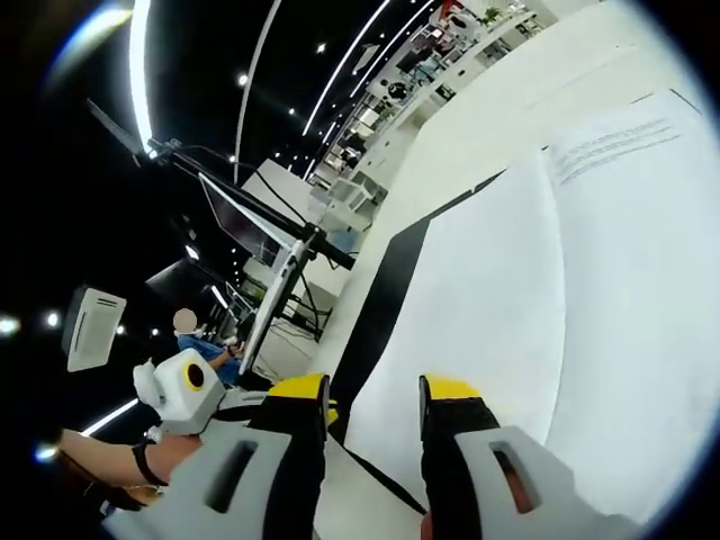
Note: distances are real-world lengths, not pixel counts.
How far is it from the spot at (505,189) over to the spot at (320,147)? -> 584.0 cm
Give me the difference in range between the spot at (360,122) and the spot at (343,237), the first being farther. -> 77.1 cm
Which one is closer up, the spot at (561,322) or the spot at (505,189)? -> the spot at (561,322)
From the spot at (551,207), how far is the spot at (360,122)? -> 578.5 cm
